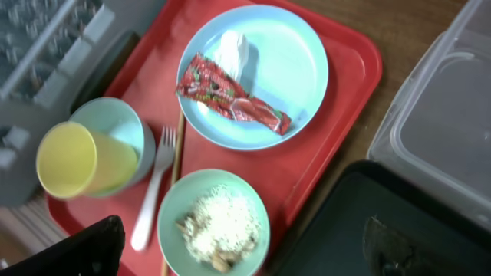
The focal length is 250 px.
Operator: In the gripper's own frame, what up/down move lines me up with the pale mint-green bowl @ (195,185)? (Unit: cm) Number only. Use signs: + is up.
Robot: -9.6
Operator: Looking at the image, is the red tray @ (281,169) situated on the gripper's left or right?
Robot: right
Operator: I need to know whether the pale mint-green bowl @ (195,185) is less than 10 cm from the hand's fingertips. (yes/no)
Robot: no
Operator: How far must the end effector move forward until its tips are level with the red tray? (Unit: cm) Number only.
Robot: 17.9
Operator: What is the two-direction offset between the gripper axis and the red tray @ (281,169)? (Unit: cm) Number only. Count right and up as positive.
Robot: 4.4, -8.5
